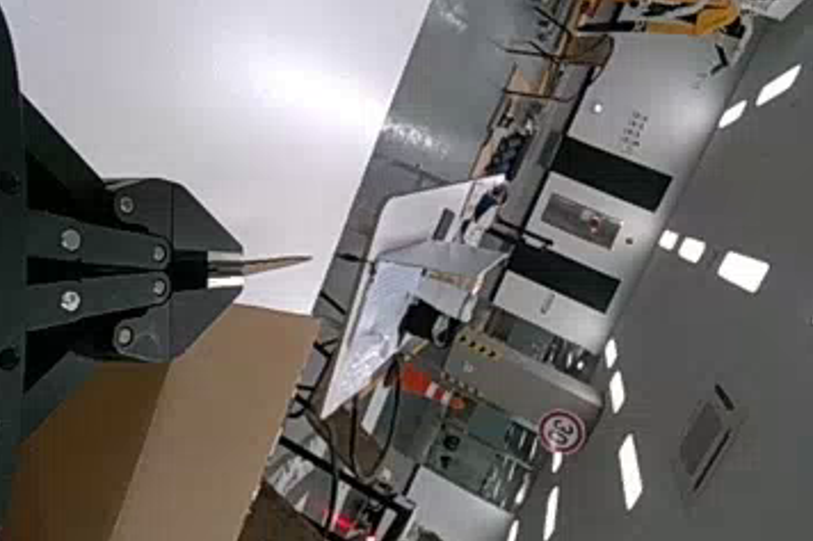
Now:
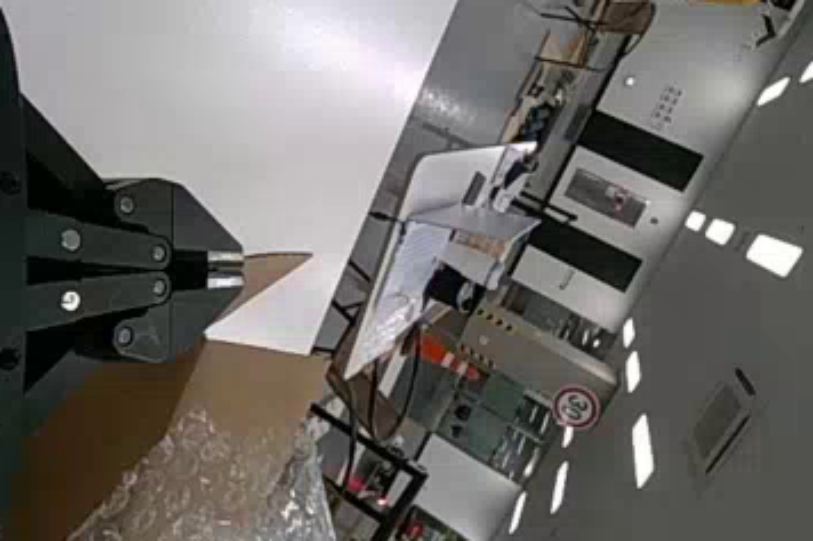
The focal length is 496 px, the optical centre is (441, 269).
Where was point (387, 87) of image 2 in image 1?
[343, 148]
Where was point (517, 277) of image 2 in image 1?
[498, 302]
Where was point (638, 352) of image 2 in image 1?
[621, 373]
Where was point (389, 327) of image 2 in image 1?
[364, 364]
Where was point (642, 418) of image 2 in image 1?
[629, 439]
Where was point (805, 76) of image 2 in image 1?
[760, 99]
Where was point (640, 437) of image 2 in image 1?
[627, 457]
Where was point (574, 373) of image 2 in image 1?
[560, 397]
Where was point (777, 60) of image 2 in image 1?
[732, 86]
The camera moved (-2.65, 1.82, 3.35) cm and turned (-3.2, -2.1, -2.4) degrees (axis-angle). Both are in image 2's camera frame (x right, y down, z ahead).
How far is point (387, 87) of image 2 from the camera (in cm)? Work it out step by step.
In image 1: (343, 148)
Lens distortion: small
Without the rotation = (343, 148) rotated by (3.2, 2.1, 2.4) degrees = (366, 115)
Shift in y = 115 − 87 = 28 px
Pixels from centre = 115 − 269 = -154 px
Depth = (focal length × move down − pixels from centre × move ahead) ÷ shift = (496 × 1.82 − (-154) × 3.35) ÷ 28 = (902.72 − (-515.9)) ÷ 28 = 1418.62 ÷ 28 = 50.7 cm
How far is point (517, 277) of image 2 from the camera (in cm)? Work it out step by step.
In image 1: (498, 302)
Lens distortion: small
Without the rotation = (498, 302) rotated by (3.2, 2.1, 2.4) degrees = (515, 277)
Shift in x = 515 − 517 = -2 px, too small to triangulate
Depth ≈ 1055.7 cm
